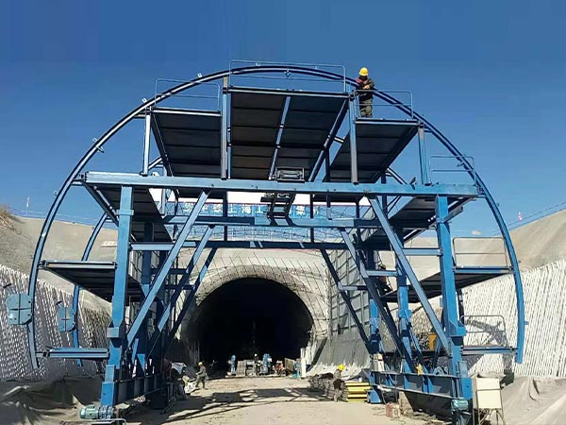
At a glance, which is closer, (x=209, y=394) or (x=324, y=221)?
(x=324, y=221)

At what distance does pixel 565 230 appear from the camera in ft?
142

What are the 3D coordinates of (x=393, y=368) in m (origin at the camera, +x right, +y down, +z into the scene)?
(3.65, 5.14, 17.20)

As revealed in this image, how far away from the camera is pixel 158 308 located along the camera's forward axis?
16.9m

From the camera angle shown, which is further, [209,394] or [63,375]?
[209,394]

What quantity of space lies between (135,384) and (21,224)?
43.8 meters

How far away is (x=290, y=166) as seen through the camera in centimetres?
1777

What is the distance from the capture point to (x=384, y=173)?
17641 millimetres

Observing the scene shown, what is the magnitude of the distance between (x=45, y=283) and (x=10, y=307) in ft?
15.6

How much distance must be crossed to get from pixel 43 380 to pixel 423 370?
391 inches

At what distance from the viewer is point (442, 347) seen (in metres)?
13.6

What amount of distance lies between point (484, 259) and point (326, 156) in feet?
124

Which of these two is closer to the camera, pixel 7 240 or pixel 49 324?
pixel 49 324

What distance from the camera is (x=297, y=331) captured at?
43.1 metres

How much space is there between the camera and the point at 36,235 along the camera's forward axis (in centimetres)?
5041

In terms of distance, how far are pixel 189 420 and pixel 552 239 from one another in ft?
127

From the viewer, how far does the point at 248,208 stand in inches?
1391

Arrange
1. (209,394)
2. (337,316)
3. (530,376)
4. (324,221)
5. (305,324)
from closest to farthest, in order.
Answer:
(530,376), (324,221), (209,394), (337,316), (305,324)

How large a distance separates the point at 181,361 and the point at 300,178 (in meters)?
22.9

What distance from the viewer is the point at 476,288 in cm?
1664

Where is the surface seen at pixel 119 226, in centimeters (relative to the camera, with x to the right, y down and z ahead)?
(-392, 33, 1250)

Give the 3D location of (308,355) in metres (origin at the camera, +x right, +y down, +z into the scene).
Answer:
(1.86, 10.23, 37.38)

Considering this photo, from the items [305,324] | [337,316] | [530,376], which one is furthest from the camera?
[305,324]
